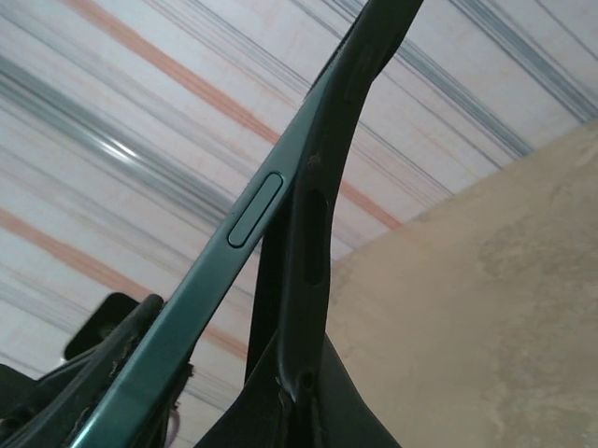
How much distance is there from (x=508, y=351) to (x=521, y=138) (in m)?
0.286

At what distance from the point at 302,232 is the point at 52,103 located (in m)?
0.926

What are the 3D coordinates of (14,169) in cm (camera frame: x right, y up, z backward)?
(-56.5, 10.5, -73.0)

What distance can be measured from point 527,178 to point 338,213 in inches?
14.02

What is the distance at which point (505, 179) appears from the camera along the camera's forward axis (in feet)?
1.663

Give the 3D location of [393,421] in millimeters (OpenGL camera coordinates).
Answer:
(115, -237, -434)

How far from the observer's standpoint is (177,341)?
7.4 centimetres

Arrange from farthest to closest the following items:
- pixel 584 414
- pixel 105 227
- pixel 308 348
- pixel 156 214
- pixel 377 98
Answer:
pixel 156 214 → pixel 105 227 → pixel 377 98 → pixel 584 414 → pixel 308 348

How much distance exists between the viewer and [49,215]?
28.66 inches

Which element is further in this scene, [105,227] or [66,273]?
[105,227]

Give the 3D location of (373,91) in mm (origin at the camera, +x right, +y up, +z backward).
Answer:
(108, 183, -517)

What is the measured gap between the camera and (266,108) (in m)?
0.612

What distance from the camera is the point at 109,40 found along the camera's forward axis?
623 mm

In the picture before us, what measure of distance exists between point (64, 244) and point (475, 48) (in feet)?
2.523

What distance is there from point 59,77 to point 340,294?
729mm

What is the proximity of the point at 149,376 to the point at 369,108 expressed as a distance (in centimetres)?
52.5

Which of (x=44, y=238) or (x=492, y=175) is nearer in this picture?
(x=492, y=175)

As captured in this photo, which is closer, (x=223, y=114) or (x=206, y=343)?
(x=223, y=114)

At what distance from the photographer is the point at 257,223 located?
7.6 cm

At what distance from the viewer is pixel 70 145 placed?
0.797 metres

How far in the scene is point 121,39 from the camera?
0.611 m

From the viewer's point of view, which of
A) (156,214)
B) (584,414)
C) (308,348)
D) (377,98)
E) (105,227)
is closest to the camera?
(308,348)

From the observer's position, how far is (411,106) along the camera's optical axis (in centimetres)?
51.1
